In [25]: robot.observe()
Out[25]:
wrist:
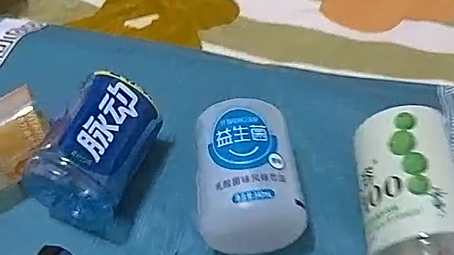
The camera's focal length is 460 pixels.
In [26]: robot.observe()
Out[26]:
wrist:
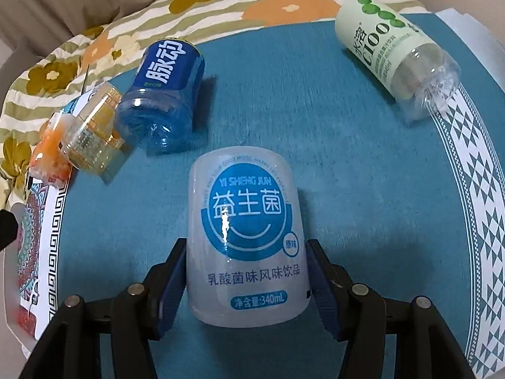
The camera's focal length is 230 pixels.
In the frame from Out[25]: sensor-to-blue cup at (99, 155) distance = 258 mm
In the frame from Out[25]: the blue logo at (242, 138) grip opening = 37 mm
